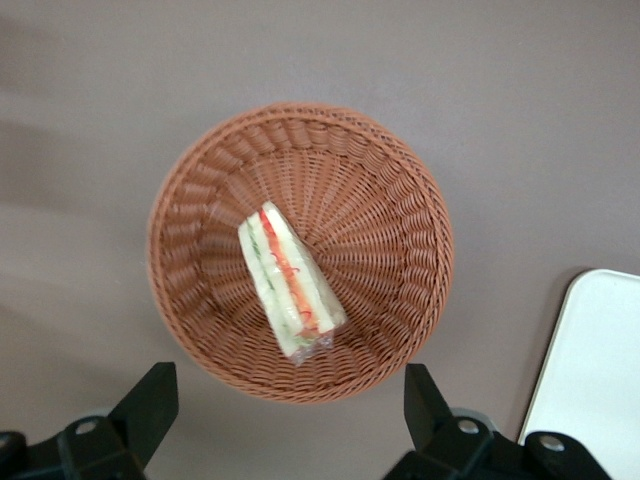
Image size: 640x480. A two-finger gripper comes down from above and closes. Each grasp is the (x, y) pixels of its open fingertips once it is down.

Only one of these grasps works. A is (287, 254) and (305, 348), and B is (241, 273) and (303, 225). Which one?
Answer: B

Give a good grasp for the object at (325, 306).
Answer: [[250, 299], [317, 255]]

